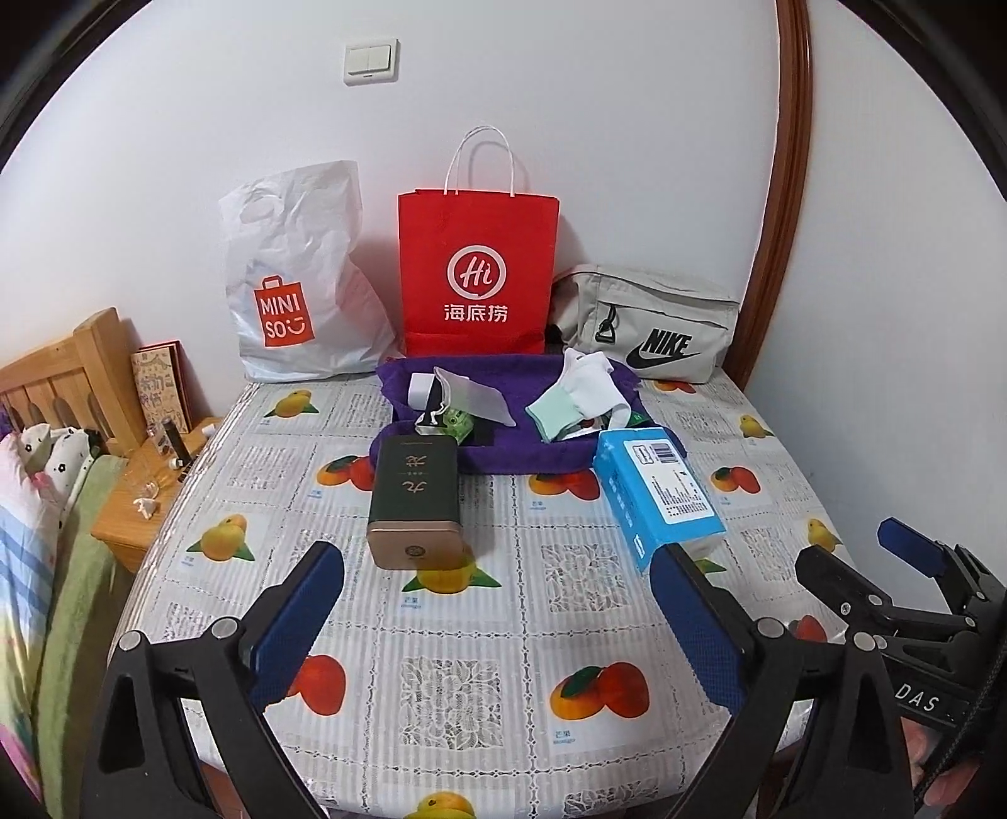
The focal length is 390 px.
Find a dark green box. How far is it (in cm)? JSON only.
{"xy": [413, 498], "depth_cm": 32.7}
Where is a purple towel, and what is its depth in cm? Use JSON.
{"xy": [504, 385], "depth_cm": 57.9}
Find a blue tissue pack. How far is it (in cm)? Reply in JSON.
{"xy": [661, 492], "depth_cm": 35.8}
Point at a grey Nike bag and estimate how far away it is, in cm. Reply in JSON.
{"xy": [649, 328], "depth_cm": 58.0}
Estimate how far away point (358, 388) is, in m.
0.551
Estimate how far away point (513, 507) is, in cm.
40.9
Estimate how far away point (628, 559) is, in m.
0.367
